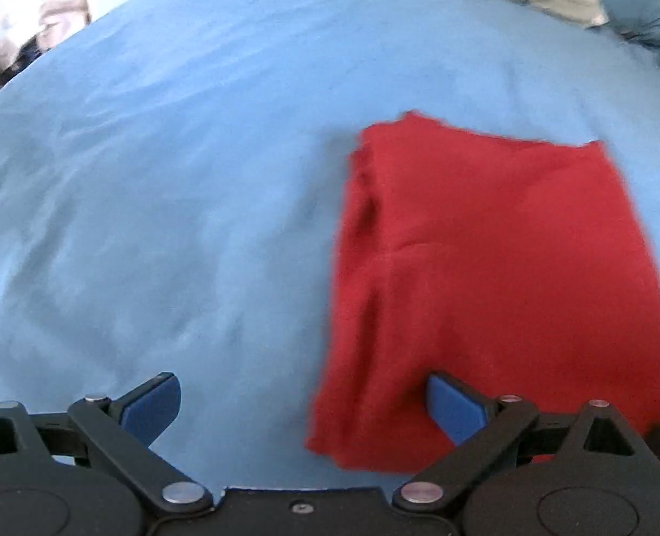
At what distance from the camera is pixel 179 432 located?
16.1 cm

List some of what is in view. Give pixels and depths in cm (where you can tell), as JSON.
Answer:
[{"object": "blue bedsheet", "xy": [144, 212], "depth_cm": 23.3}, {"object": "folded red garment", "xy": [497, 277]}]

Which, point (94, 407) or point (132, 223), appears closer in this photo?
point (94, 407)

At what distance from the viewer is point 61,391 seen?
0.161 metres

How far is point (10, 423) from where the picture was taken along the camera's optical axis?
67mm

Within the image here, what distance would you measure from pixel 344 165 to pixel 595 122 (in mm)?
359

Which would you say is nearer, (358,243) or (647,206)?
(358,243)

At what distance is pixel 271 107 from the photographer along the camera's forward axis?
31.4 cm

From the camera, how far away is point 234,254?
8.74 inches

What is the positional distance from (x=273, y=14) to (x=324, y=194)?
0.351 m

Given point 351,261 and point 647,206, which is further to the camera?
point 647,206

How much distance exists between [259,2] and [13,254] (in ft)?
1.561

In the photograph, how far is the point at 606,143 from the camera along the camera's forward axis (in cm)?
36.9

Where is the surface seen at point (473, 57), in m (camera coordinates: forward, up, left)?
(0.448, 0.273, -0.189)

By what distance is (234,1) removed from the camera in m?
0.475

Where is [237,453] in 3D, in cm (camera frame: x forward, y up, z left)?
(15.9, -8.1, 4.0)

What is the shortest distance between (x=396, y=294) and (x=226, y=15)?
45.0cm

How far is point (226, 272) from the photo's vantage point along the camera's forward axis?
21.5 cm
